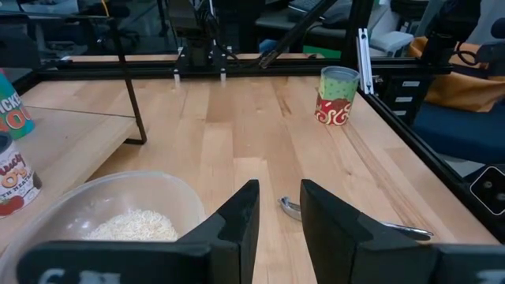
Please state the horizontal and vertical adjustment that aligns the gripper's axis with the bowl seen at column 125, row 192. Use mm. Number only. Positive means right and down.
(-150, 85)
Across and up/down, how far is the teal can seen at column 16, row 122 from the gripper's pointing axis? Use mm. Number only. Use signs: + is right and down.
(-311, 27)
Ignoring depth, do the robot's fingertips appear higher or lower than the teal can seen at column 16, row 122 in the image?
lower
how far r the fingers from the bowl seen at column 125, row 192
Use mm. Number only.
223
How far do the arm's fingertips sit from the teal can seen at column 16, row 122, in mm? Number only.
377
